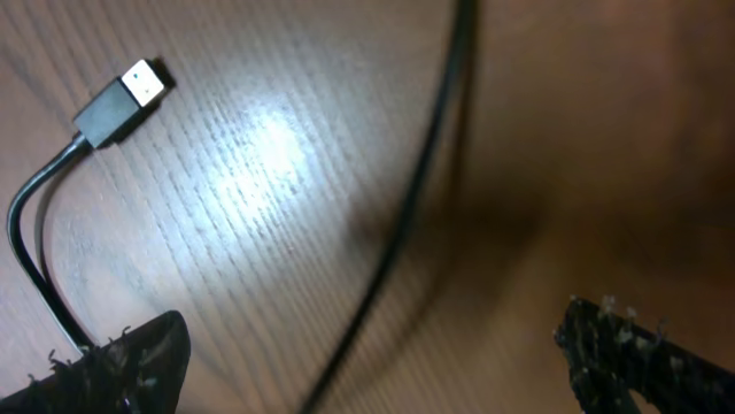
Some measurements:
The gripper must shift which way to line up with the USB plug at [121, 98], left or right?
left
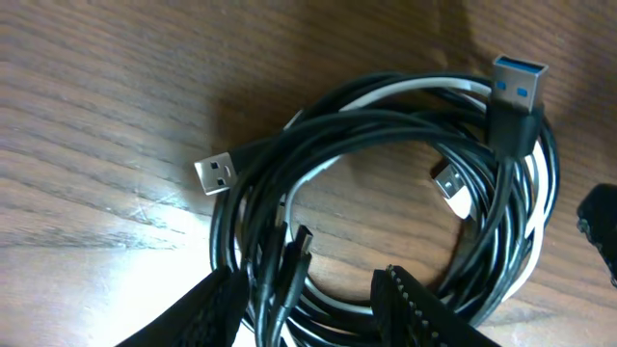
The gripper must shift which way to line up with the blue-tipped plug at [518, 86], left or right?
right
